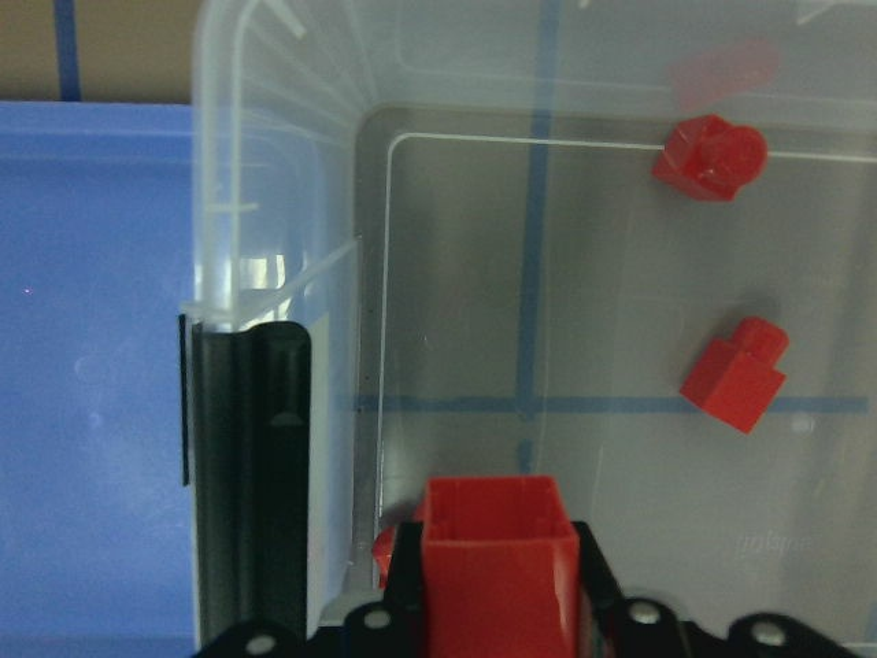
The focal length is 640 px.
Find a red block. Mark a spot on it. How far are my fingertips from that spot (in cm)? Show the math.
Where the fingertips would meet: pixel (491, 559), depth: about 16.0 cm
Red block: pixel (735, 383), depth: about 32.2 cm
Ahead = object depth - fingertip depth = 32.2 - 16.0 = 16.2 cm
Right of the fingertips: about 13.6 cm
Down from the fingertips: about -3.1 cm
Straight-line distance = sqrt(ahead^2 + right^2 + down^2) = sqrt(16.2^2 + 13.6^2 + (-3.1)^2) = 21.4 cm
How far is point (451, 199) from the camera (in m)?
0.33
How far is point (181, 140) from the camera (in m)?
0.30
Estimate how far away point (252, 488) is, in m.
0.19
